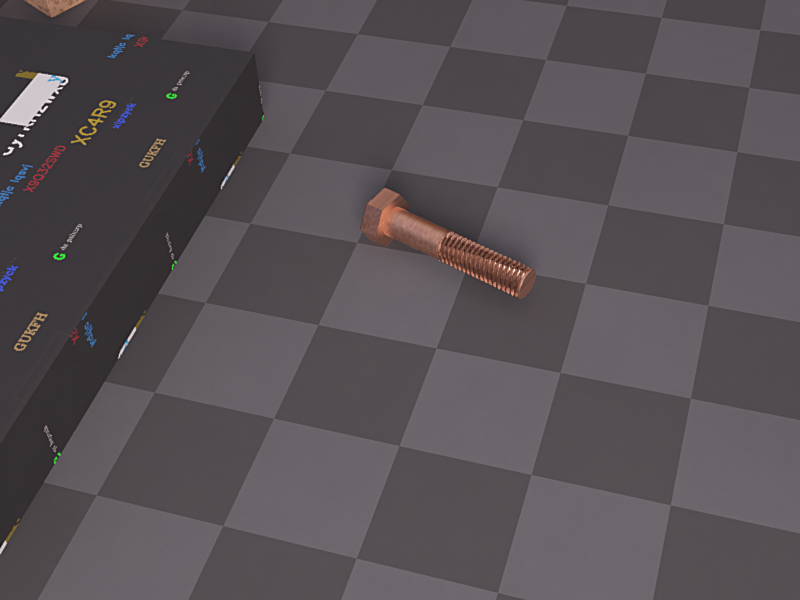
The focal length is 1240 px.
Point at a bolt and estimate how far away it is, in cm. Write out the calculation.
Pixel: (442, 244)
Edges: (365, 207), (530, 290)
Size in the image = sqrt((530 - 365)**2 + (290 - 207)**2) = 185 px
Real size ~ 4.7 cm
Depth = focal length * real size / size in the image = 1240 * 4.7 / 185 = 31.5 cm
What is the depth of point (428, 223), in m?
0.305
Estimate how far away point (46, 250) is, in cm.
28.5
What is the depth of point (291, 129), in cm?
35.0
